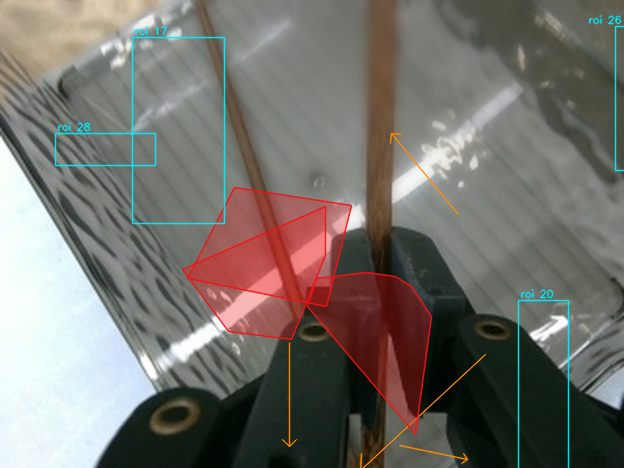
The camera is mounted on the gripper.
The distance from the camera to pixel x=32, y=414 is 18.5 centimeters.
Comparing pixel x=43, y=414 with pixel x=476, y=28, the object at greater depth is pixel x=43, y=414.
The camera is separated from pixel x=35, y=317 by 19.5 centimeters.
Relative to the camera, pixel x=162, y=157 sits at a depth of 20.8 centimeters.
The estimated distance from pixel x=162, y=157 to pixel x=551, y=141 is 17.1 centimeters.
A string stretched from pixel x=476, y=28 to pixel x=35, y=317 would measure 21.9 centimeters.
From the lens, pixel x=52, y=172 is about 14.3 centimeters away.
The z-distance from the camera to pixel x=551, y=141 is 15.4 centimeters.
